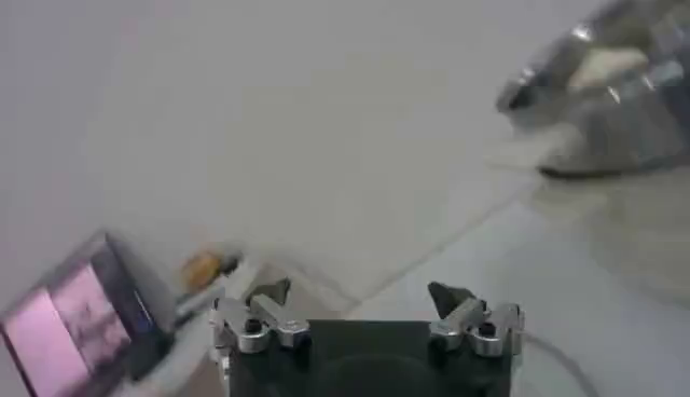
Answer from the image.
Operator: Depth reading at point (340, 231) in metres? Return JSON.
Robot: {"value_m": 0.723}
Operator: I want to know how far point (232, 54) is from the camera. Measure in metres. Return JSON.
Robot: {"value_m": 0.661}
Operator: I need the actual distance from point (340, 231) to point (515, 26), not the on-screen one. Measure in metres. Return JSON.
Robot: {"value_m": 0.482}
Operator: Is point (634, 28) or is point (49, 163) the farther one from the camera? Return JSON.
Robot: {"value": "point (49, 163)"}
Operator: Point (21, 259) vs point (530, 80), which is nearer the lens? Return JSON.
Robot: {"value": "point (530, 80)"}
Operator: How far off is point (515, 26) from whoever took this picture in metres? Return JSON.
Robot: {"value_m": 0.596}
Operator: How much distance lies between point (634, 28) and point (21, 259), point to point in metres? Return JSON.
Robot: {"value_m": 1.184}
